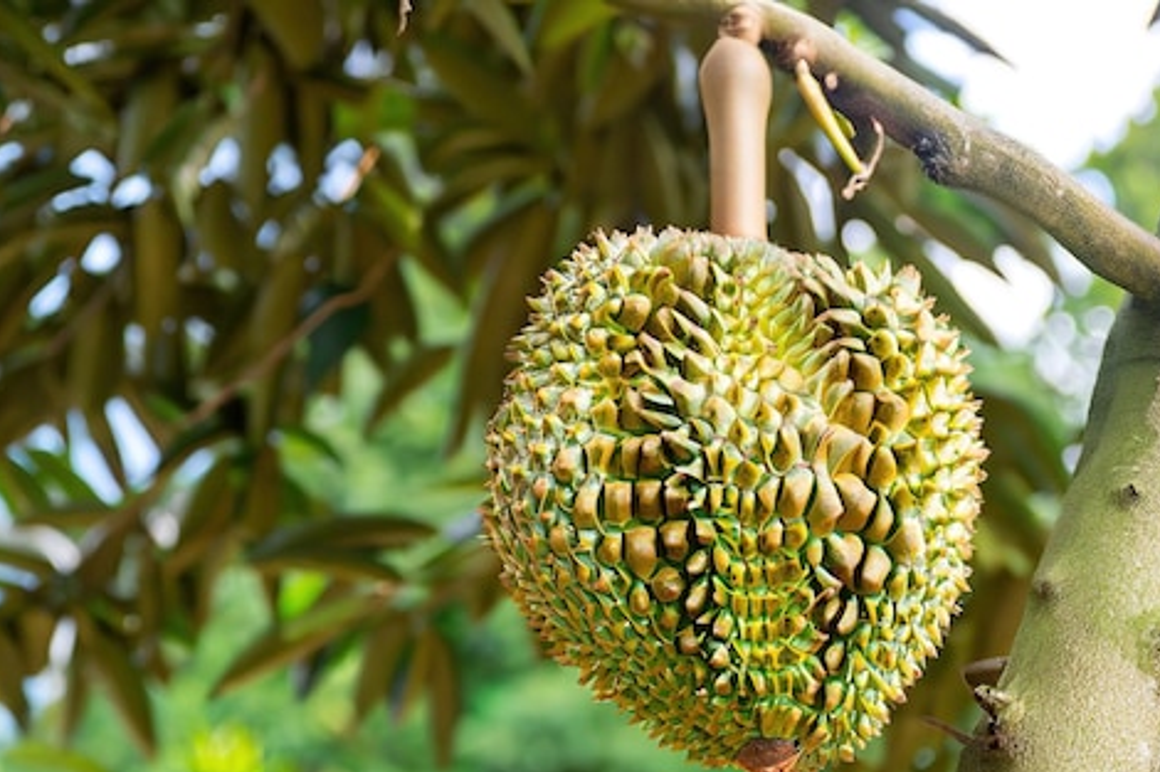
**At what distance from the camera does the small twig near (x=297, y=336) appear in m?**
1.46m

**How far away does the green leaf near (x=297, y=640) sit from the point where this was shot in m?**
1.59m

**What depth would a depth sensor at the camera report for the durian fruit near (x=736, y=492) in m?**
0.95m

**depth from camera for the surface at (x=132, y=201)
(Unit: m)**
1.51m

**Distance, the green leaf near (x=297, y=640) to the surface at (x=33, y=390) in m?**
0.24m

